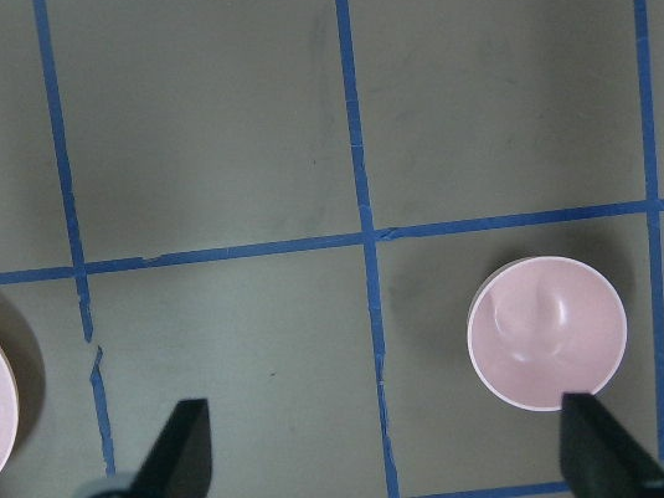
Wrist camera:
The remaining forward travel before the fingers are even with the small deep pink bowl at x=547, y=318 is 313mm.
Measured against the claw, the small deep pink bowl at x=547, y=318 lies right.
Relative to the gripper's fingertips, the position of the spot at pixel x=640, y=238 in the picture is higher.
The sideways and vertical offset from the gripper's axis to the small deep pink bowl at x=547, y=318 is 159mm right and 72mm down.
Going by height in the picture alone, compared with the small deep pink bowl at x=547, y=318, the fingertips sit lower.
